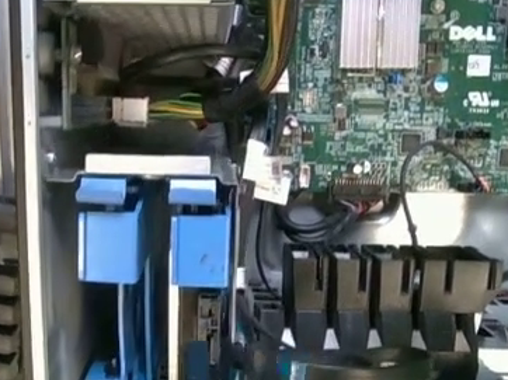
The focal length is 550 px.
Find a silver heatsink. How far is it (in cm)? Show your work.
Pixel: (381, 18)
Endpoints: (341, 30), (420, 30)
Apparent size = 420 - 341 = 79 px
Actual size ≈ 4.3 cm
Depth = focal length * actual size / apparent size = 550 * 4.3 / 79 = 29.9 cm
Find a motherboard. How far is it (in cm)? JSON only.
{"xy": [421, 44], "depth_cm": 31.6}
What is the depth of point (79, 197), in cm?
19.2
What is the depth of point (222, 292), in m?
0.206
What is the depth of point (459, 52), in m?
0.317
